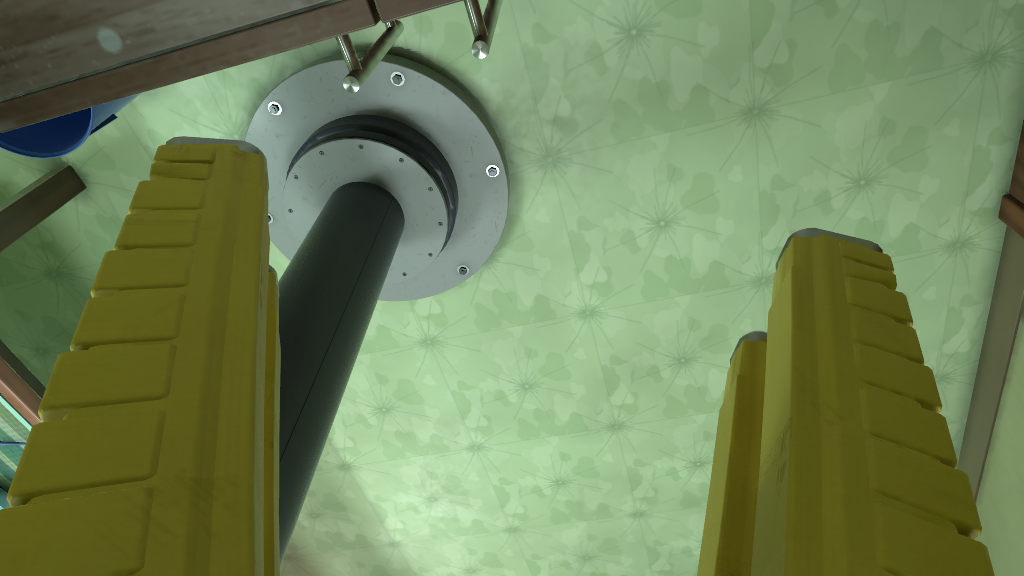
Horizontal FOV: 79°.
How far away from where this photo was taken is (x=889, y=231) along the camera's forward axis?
1.323 m

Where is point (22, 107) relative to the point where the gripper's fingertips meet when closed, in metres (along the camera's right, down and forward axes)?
(-0.317, -0.112, 0.257)

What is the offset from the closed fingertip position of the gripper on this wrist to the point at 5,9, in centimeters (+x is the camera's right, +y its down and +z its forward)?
(-29.9, -15.9, 22.1)

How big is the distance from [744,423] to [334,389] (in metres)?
0.729

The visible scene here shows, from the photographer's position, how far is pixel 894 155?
4.024 ft

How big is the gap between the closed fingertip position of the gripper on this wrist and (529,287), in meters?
1.299

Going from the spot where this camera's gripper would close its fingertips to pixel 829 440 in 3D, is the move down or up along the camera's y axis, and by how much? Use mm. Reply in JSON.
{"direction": "down", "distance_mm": 25}

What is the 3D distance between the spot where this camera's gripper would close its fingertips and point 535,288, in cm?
130.1

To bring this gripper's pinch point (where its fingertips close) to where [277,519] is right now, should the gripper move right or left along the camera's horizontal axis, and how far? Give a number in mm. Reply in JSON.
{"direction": "left", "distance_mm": 41}

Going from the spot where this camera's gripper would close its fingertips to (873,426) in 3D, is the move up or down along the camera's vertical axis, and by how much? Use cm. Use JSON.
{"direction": "down", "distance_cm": 2.4}

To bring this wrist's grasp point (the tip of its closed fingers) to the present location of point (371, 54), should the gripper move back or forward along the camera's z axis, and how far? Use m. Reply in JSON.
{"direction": "forward", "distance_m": 0.326}

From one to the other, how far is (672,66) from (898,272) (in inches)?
27.96

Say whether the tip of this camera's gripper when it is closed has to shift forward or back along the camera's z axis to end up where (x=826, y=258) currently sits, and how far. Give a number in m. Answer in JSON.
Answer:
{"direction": "back", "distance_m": 0.021}

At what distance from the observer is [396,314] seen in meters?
1.508

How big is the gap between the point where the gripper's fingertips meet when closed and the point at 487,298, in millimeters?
1324

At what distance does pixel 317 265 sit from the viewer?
3.028 ft

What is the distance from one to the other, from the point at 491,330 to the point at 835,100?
0.871 meters

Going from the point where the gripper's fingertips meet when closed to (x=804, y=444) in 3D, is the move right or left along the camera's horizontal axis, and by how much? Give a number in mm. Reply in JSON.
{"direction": "right", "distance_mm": 38}

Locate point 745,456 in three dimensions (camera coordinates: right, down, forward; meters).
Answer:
(0.045, 0.033, 0.122)

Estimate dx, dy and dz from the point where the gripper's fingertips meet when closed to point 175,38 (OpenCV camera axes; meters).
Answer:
(-0.202, -0.144, 0.226)
